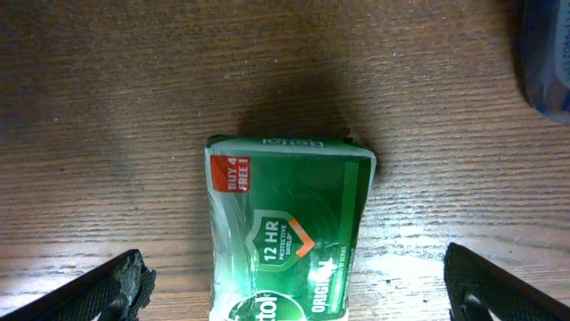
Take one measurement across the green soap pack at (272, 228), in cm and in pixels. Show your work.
Actual size ≈ 4.8 cm
Edge pixels: (212, 228), (357, 228)
Apparent size = 357 - 212 = 145 px
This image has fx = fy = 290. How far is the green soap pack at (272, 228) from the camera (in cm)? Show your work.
Distance = focal length * actual size / apparent size = 290 * 4.8 / 145 = 9.6 cm
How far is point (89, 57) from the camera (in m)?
0.108
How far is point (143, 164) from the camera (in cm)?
12.0
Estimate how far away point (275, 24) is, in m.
0.104
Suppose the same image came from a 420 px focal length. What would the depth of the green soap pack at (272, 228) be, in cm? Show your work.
Distance = focal length * actual size / apparent size = 420 * 4.8 / 145 = 13.9 cm
